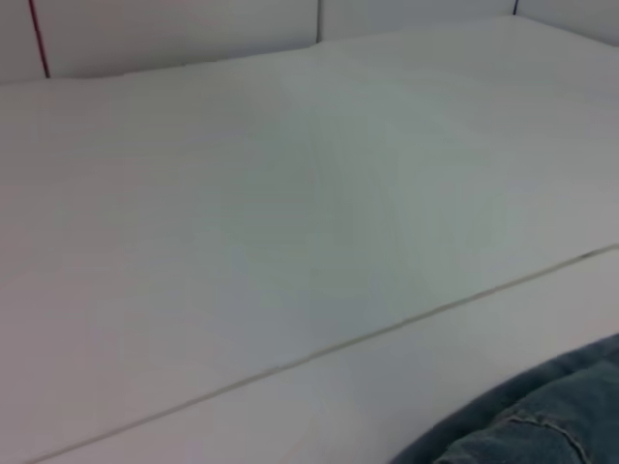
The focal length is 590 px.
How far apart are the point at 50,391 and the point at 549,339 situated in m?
0.31

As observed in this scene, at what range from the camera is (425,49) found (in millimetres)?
907

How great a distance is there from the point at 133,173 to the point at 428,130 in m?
0.32

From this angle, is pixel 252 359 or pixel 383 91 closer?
pixel 252 359

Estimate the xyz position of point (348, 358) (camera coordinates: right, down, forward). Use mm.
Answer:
(29, 77, 369)

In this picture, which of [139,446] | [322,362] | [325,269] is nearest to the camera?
[139,446]

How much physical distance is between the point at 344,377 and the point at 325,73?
55.1 cm

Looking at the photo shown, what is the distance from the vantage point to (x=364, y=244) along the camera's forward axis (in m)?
0.47

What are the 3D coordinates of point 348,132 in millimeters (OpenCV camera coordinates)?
(50, -113, 651)

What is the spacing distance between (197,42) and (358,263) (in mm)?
516

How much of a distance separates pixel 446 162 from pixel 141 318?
34.4 centimetres

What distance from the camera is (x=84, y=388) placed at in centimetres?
34.7

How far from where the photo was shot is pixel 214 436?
321mm

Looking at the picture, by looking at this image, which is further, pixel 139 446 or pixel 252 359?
pixel 252 359

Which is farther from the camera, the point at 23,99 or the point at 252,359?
the point at 23,99

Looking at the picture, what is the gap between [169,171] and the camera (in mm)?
571

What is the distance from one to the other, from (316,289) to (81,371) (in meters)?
0.16

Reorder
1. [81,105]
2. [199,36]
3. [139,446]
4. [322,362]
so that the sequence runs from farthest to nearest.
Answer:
[199,36]
[81,105]
[322,362]
[139,446]

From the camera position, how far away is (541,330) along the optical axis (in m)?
0.39

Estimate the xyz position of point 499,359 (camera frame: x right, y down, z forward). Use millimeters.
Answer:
(123, 78, 370)

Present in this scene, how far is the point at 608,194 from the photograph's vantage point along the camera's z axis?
0.55m

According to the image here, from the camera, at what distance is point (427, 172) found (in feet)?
1.89

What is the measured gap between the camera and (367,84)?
77.8cm
